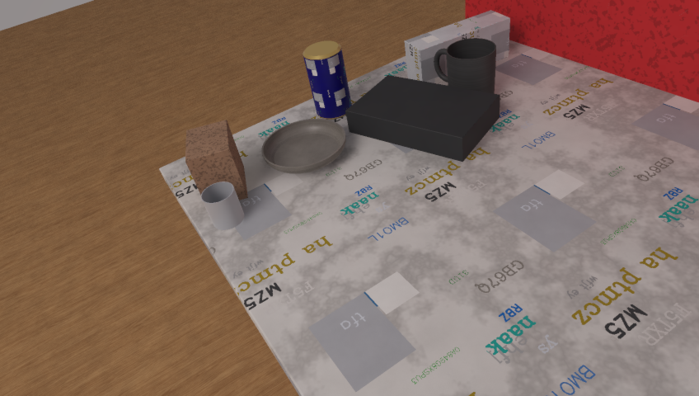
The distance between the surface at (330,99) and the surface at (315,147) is 9.9 cm.
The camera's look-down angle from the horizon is 39°.
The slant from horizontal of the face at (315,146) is 0°.
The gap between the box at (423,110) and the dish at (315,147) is 1.9 cm.
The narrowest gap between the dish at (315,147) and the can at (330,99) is 3.7 cm.
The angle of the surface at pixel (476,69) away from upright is 0°.
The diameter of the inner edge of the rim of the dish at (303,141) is 13.2 cm.
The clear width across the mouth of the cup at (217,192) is 4.5 cm.
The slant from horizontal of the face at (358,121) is 90°.
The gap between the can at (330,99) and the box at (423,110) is 3.6 cm.
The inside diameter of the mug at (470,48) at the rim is 7.7 cm.
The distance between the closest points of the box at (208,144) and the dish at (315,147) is 3.6 cm.
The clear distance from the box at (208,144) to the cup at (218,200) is 1.3 cm.
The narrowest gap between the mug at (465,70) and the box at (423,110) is 0.9 cm.
